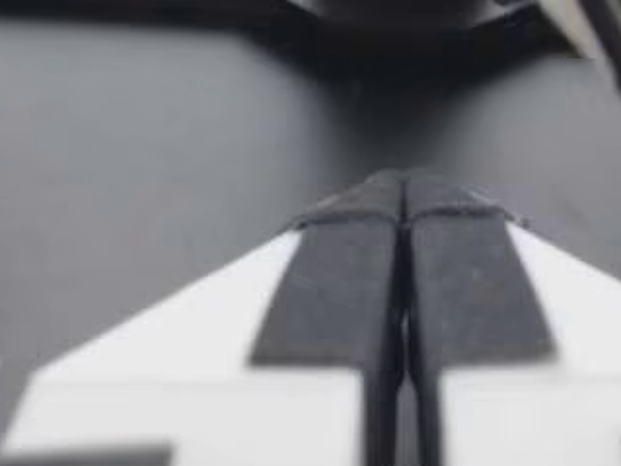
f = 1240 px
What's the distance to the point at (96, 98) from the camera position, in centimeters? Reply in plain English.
The camera is 67.2 cm from the point at (96, 98).
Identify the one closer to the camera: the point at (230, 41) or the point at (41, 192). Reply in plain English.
It's the point at (41, 192).
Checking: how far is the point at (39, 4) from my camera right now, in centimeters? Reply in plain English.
Somewhere near 75.7 cm.
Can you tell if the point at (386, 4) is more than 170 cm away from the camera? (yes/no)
no
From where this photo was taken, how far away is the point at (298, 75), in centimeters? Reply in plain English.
I'd say 69.6 cm.
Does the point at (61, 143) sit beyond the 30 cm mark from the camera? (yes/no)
yes
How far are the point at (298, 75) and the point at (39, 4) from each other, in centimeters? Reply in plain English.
17.5 cm or so.
